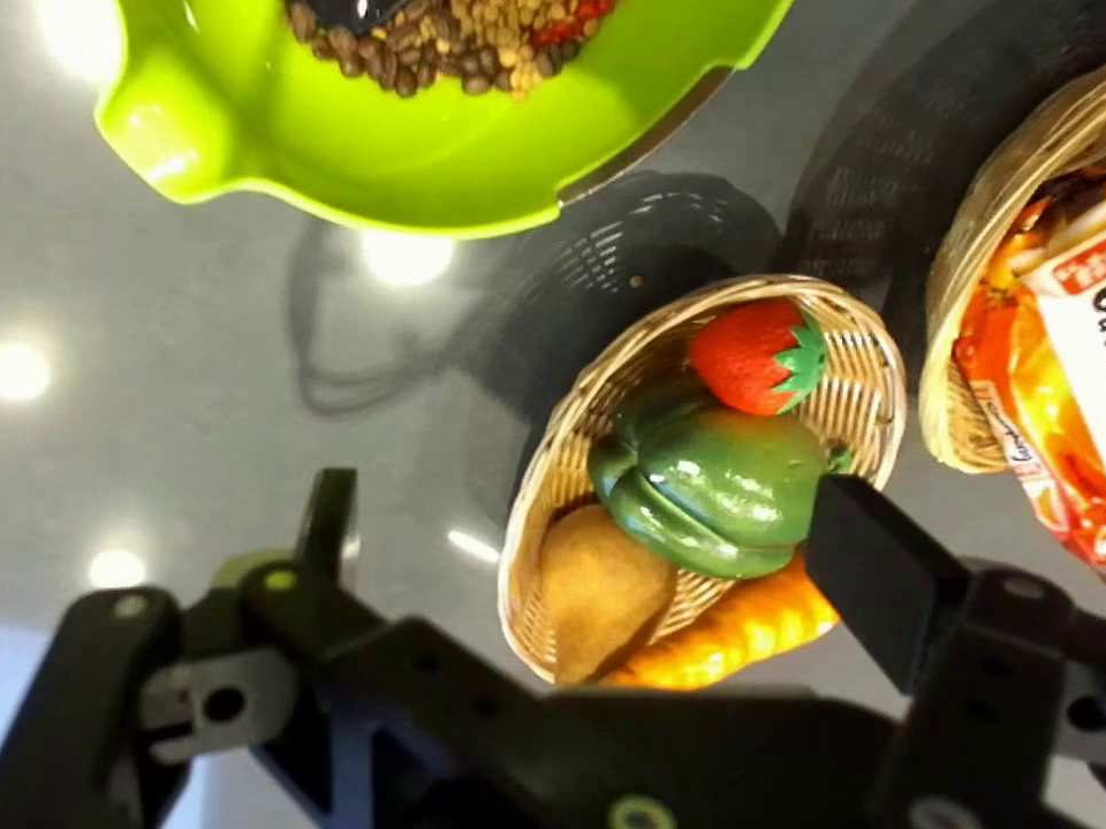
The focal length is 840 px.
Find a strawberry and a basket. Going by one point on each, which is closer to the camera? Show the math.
Strawberry: at (750, 356), depth: about 32.1 cm
Basket: at (527, 507), depth: about 35.5 cm
Comparison: 32.1 < 35.5
Closer to the camera: strawberry
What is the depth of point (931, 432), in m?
0.34
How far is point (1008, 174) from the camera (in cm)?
30.8
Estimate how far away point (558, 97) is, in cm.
28.8
